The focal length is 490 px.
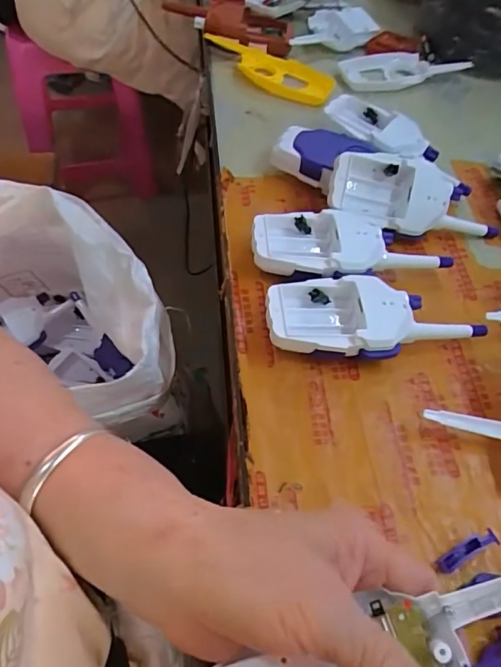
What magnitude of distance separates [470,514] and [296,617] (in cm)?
19.0

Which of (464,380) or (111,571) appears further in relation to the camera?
(464,380)

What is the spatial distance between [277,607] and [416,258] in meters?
0.318

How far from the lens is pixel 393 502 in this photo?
12.54 inches

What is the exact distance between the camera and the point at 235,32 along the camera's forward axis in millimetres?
604

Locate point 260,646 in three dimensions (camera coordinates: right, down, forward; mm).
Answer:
(4, 117, 185)

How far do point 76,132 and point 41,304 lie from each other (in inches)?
40.78

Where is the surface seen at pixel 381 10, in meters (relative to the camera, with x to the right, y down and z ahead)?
(0.205, -0.507, 0.774)

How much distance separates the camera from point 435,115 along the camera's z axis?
0.613 metres

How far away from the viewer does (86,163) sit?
53.55 inches

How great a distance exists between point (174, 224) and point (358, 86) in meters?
0.996

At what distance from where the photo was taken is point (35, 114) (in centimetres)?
138.5

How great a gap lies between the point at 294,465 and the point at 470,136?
1.645 ft

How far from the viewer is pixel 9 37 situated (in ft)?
3.607

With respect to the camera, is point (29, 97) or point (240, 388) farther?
point (29, 97)

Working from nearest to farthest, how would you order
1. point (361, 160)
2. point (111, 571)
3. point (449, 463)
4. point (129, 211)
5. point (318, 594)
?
point (318, 594) < point (111, 571) < point (449, 463) < point (361, 160) < point (129, 211)

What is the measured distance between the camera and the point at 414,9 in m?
0.703

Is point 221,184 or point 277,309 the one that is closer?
point 277,309

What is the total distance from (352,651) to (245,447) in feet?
0.509

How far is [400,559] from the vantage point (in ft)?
0.720

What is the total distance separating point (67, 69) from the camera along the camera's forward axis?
112.3 cm

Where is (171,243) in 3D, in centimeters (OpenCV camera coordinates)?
(-25.2, -28.8, 156.8)

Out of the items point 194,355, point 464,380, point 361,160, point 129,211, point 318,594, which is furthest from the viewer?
point 129,211
